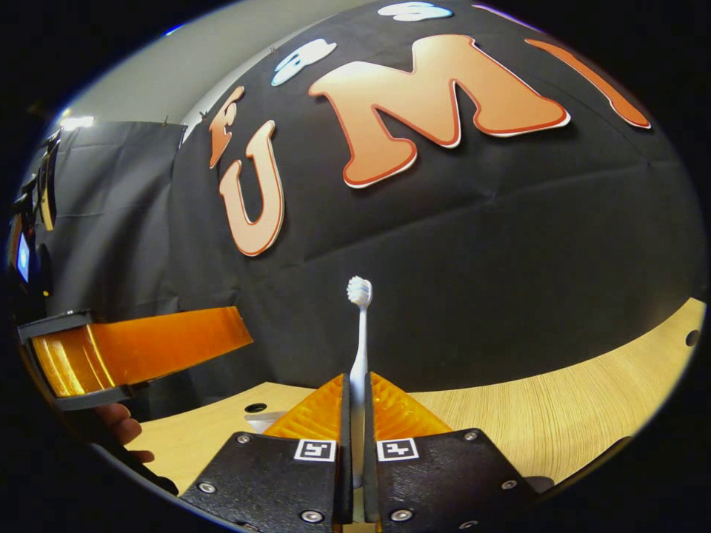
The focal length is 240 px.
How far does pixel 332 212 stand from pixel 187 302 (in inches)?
21.01

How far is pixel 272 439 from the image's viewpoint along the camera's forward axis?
60 millimetres

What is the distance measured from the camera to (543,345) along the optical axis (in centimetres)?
26.0

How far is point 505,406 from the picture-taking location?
240 mm

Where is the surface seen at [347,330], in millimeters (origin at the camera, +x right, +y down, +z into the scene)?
(-13, 129, 424)

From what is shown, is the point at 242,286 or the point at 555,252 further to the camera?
the point at 242,286

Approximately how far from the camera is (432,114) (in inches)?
10.82

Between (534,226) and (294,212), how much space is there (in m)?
0.397

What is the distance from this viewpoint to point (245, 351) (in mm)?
583

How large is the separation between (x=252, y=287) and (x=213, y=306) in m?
0.154

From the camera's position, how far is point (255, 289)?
1.821 ft

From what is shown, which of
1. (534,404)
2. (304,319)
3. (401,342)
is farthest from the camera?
(304,319)

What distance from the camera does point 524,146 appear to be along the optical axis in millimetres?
229

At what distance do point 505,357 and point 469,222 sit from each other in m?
0.232

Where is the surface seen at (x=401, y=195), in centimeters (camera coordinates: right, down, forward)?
(6.7, -11.8, 33.5)

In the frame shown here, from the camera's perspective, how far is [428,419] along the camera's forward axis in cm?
8.1

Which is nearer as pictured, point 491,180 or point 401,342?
point 491,180
